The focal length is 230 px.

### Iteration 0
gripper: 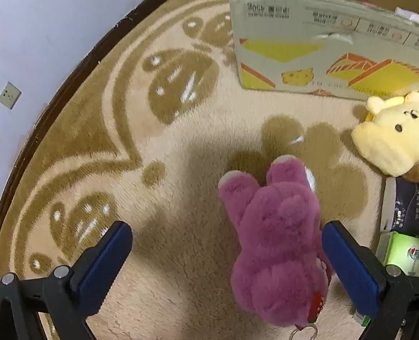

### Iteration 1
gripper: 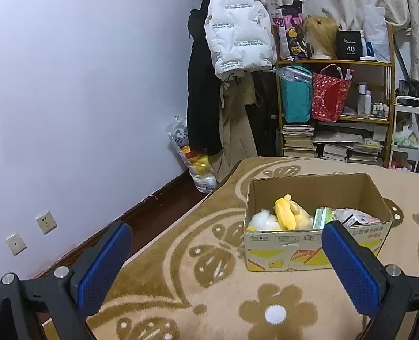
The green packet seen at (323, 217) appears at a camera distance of 13.3 in.
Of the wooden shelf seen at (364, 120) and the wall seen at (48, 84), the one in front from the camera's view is the wall.
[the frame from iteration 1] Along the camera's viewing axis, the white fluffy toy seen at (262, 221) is 13.3 in out.
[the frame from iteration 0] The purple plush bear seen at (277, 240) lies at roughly 4.7 in from the camera.
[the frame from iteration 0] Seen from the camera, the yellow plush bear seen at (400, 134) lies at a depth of 4.8 in.
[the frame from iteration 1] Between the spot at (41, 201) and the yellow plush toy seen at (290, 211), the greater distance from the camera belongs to the spot at (41, 201).
